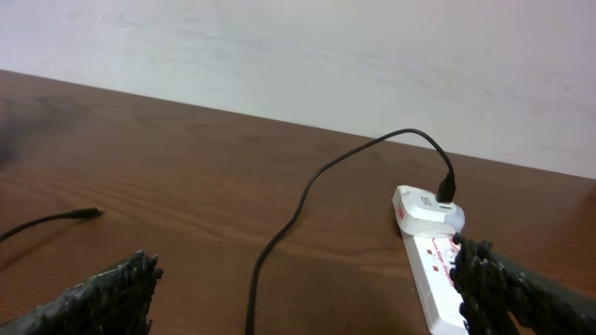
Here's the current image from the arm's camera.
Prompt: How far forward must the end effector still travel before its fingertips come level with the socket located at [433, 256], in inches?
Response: 6.5 in

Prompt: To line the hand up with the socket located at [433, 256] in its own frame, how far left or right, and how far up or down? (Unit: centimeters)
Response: right by 13.7 cm; down by 13.5 cm

